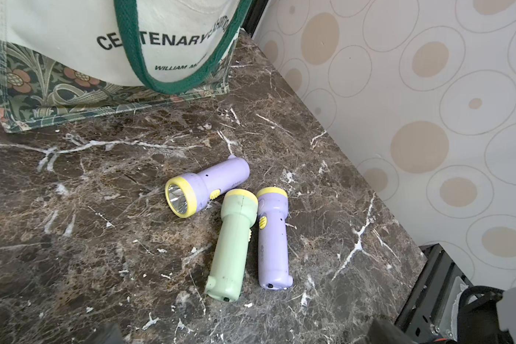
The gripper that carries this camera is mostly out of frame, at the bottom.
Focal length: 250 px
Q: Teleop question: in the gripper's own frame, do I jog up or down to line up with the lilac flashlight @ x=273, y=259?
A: down
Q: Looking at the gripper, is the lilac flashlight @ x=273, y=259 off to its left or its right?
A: right
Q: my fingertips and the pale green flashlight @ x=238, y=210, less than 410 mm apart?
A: yes
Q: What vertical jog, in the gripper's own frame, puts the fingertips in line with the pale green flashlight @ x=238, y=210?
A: down: 6.0 cm
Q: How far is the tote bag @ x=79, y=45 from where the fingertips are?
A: 26.6 cm
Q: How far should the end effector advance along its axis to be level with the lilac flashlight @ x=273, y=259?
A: 16.5 cm
